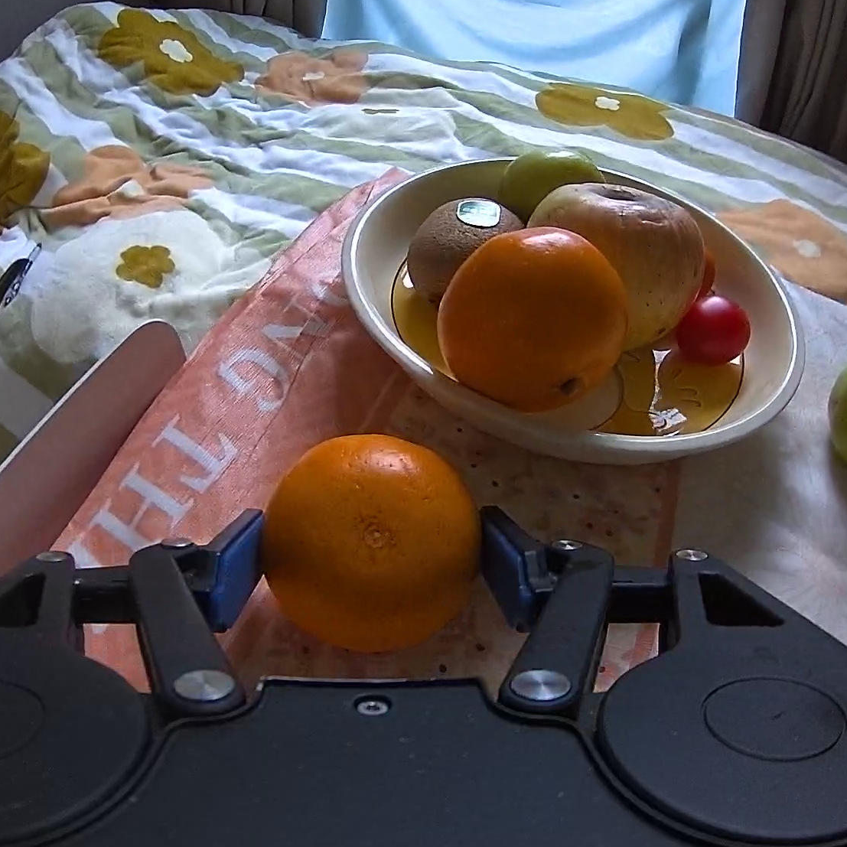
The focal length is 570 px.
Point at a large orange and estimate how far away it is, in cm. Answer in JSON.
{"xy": [373, 535], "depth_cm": 12.4}
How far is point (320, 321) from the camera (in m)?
0.239
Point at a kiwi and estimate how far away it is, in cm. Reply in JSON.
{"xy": [458, 227], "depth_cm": 22.3}
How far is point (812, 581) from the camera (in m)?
0.150
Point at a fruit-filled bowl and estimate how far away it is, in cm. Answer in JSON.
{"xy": [662, 407], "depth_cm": 20.1}
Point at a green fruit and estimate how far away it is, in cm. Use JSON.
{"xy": [535, 172], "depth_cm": 24.3}
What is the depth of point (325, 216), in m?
0.294
